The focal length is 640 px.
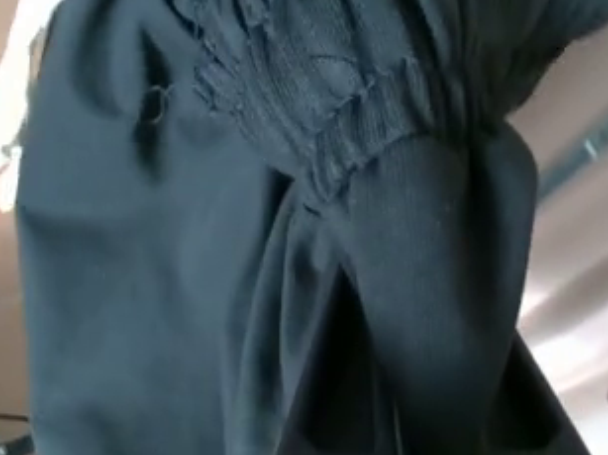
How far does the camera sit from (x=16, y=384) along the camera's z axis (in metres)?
1.105

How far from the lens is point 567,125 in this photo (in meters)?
0.771

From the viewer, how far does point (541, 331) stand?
3.016 ft

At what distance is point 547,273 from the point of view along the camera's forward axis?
2.960 feet

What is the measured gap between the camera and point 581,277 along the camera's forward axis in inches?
33.66

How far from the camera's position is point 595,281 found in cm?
82.4

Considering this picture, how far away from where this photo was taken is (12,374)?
111.0cm

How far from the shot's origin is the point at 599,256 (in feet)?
2.697
